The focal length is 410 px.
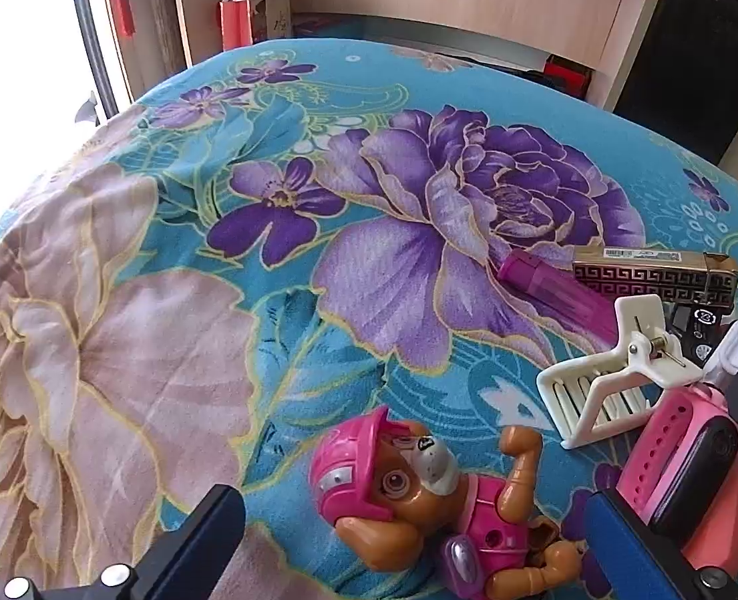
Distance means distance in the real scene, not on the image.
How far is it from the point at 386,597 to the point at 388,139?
0.234m

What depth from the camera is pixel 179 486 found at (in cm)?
11.7

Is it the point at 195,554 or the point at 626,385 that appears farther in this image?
the point at 626,385

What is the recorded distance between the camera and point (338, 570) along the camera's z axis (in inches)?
4.04

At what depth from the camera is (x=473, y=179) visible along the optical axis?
219 millimetres

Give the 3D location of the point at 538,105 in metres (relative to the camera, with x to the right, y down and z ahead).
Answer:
(0.132, -0.166, 0.290)

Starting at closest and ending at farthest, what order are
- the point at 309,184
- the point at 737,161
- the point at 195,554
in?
1. the point at 195,554
2. the point at 309,184
3. the point at 737,161

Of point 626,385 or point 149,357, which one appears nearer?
point 626,385

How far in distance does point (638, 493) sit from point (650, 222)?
17.4cm

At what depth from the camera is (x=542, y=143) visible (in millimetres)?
250

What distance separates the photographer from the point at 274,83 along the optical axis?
0.970 feet

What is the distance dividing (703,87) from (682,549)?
1250mm

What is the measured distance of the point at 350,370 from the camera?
14.5 centimetres

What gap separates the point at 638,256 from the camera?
0.506 feet

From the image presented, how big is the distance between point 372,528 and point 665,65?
49.83 inches

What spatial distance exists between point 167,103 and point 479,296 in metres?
0.291

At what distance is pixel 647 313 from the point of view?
0.373 ft

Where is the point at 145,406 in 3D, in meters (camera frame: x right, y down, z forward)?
(-0.085, 0.036, 0.134)

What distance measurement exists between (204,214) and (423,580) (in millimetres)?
186

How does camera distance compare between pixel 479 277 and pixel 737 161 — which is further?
pixel 737 161

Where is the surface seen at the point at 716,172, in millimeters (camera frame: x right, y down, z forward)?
(300, -132, 256)

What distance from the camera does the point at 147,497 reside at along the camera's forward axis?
114 millimetres

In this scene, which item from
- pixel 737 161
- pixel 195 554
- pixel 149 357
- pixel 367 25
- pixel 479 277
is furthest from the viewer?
pixel 367 25
